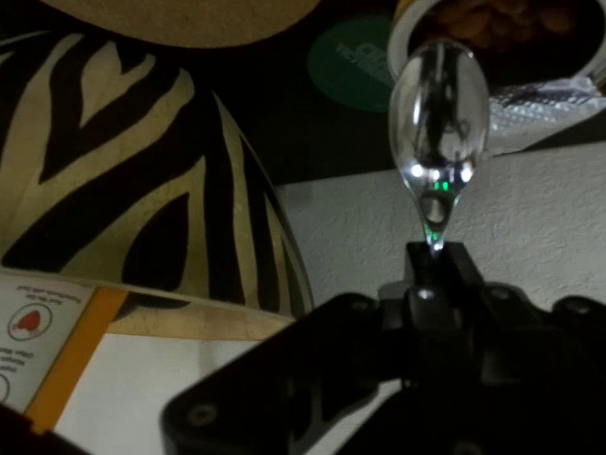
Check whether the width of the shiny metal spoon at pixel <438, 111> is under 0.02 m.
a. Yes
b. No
b
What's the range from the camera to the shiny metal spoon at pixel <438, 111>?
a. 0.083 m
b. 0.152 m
b
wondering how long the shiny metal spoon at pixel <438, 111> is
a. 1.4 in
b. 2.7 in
b
